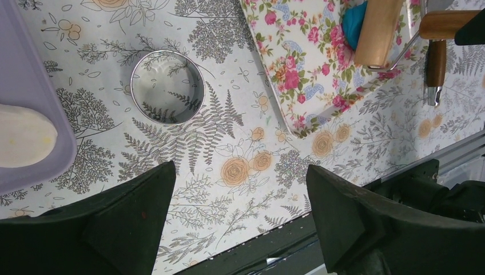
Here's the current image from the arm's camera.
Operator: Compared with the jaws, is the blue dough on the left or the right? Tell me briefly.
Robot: Pretty sure it's right.
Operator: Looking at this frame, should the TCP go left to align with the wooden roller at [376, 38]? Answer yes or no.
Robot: No
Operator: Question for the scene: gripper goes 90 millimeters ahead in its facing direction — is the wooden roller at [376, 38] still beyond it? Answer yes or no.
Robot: Yes
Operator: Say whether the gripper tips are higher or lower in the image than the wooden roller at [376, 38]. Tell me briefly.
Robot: The gripper tips are lower in the image.
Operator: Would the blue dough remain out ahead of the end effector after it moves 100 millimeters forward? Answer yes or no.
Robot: Yes
